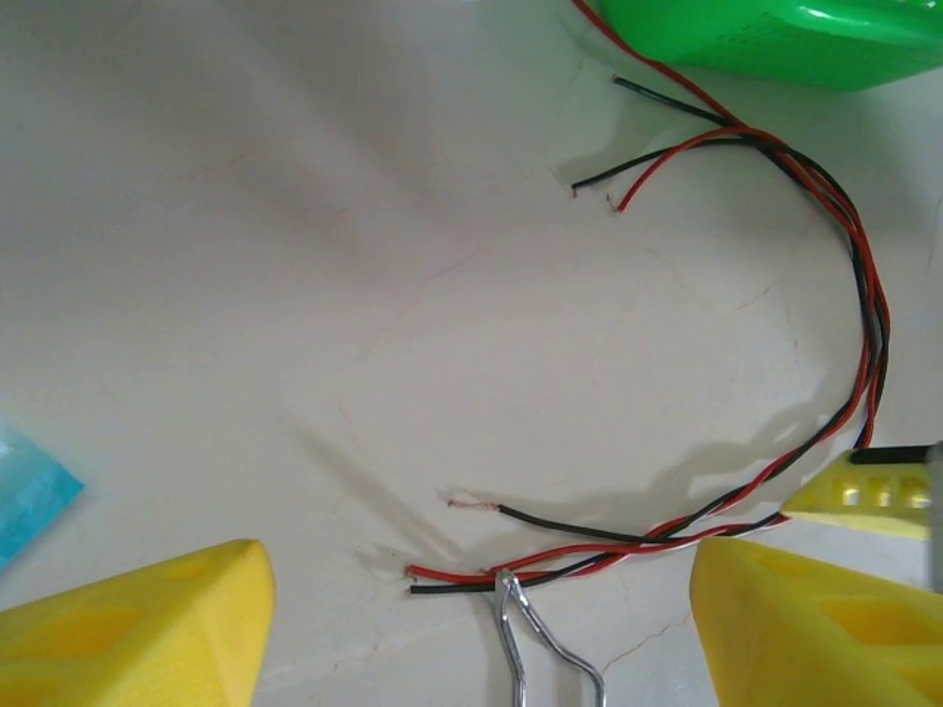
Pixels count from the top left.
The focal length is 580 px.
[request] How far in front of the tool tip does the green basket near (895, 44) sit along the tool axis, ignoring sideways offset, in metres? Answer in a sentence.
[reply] The forward offset of the green basket near (895, 44) from the gripper's fingertips along the gripper's pointing direction is 0.194 m.
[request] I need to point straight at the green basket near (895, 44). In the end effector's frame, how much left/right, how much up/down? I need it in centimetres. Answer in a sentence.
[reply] Aligning the claw with the green basket near (895, 44) in the end effector's frame takes 16.7 cm right and 8.4 cm up.
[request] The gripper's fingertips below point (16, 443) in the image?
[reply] Yes.
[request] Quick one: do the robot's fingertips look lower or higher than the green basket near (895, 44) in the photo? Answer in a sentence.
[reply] The robot's fingertips are lower in the photo.
